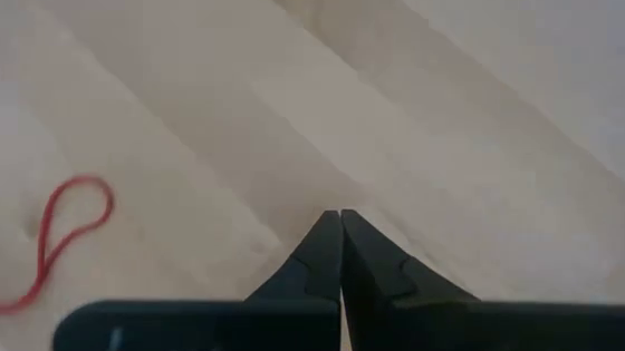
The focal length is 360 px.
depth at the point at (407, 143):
0.192 meters
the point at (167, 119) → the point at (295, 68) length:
0.076 meters
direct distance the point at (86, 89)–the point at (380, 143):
0.168 meters
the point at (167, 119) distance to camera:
0.198 meters
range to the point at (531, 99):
0.193 meters
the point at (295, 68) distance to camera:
0.200 meters
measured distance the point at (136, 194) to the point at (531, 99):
0.217 meters
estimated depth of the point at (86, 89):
0.202 meters
